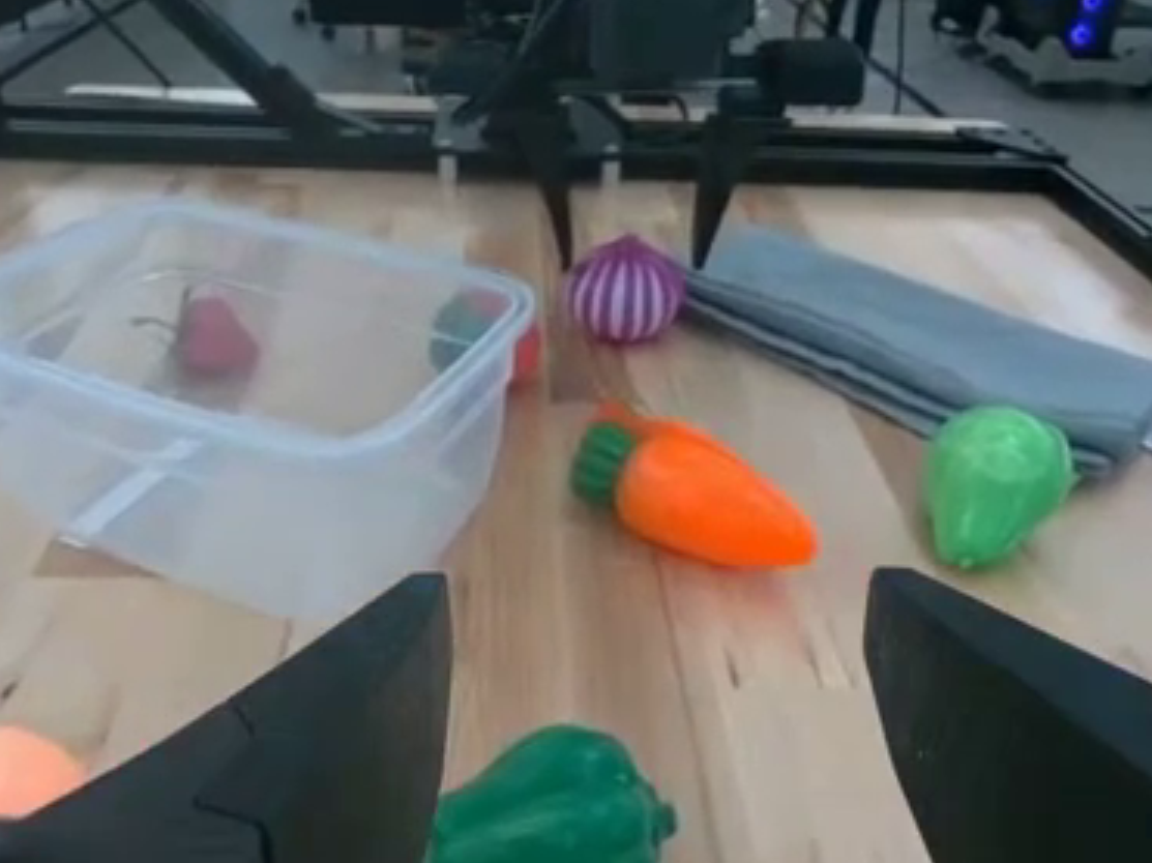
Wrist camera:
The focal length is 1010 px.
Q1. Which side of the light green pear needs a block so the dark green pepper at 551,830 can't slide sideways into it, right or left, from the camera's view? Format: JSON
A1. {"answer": "left"}

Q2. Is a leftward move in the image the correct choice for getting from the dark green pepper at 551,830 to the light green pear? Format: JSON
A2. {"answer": "no"}

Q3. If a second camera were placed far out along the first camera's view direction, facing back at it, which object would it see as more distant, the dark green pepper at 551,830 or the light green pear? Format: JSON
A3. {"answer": "the dark green pepper"}

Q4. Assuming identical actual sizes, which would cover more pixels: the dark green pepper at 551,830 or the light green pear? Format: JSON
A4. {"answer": "the dark green pepper"}

